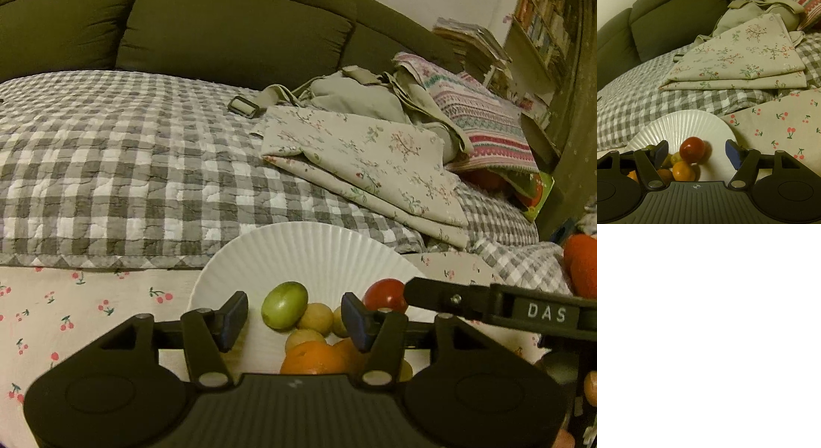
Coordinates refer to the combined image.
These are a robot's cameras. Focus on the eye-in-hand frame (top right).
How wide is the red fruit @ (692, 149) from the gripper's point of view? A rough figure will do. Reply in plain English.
Looks like 3 centimeters.

